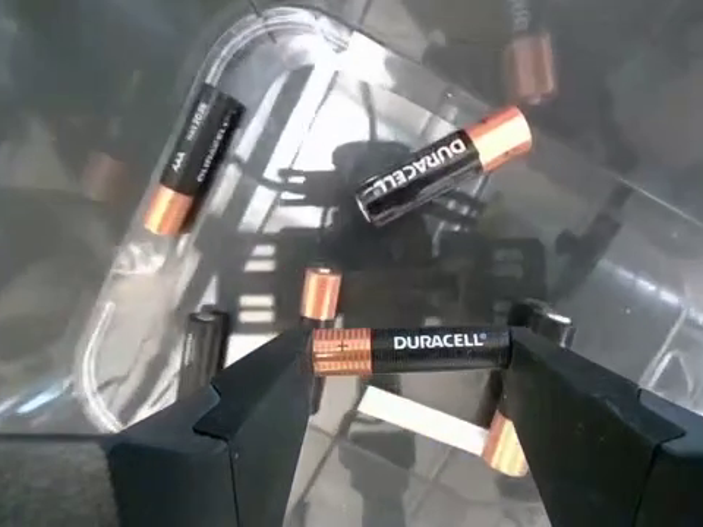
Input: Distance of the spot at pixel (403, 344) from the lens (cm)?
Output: Its depth is about 10.3 centimeters.
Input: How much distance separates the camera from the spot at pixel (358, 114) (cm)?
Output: The camera is 13.8 centimeters from the spot at pixel (358, 114).
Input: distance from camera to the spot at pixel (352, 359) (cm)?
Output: Close to 10.3 centimeters.
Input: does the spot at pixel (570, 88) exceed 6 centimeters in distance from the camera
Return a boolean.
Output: true
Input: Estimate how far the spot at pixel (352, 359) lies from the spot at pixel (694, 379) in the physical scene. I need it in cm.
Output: Close to 11.9 centimeters.
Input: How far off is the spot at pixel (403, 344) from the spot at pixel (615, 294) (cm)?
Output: Around 8.2 centimeters.
